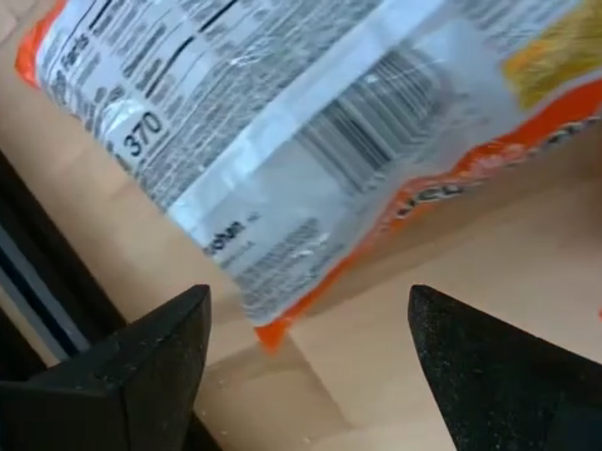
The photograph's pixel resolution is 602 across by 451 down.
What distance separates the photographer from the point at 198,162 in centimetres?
11.0

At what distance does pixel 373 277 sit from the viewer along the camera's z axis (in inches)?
5.65

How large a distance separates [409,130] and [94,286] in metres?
0.149

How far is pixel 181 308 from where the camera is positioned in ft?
0.281

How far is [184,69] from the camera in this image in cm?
10.5

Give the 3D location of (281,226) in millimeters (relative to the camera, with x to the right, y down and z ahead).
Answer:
(-6, 0, 111)

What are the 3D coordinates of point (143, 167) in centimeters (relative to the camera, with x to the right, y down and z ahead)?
(-4.6, -1.7, 11.5)

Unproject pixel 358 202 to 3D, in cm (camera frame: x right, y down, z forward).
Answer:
(1.5, -0.6, 10.7)

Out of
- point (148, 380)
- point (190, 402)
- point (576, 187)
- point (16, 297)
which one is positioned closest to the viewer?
point (148, 380)

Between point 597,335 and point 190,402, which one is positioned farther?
point 597,335

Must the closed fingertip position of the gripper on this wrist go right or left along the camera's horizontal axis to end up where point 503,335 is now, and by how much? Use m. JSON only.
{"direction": "right", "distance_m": 0.036}

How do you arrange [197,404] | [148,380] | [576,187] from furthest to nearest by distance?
[197,404], [576,187], [148,380]

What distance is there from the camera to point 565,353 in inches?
2.83

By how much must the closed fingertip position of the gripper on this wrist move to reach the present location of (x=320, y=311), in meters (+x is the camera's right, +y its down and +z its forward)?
(0.005, 0.012, 0.044)

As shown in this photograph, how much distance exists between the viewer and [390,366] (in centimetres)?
15.3

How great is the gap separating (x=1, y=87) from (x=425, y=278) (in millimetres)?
182

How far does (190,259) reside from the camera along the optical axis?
165 millimetres

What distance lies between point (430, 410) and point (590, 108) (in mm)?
116

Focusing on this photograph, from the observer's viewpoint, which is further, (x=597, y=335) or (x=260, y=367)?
(x=260, y=367)

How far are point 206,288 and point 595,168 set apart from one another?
0.375ft

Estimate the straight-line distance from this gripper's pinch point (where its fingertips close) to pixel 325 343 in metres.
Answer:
0.055

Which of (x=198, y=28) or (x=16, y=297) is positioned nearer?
(x=198, y=28)

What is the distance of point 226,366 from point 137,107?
0.381 ft

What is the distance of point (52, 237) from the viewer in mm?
170

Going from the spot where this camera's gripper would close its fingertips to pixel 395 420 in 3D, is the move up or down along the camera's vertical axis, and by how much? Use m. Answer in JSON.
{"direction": "down", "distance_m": 0.056}

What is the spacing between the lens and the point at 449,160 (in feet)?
0.334

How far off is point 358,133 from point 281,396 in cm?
12.2
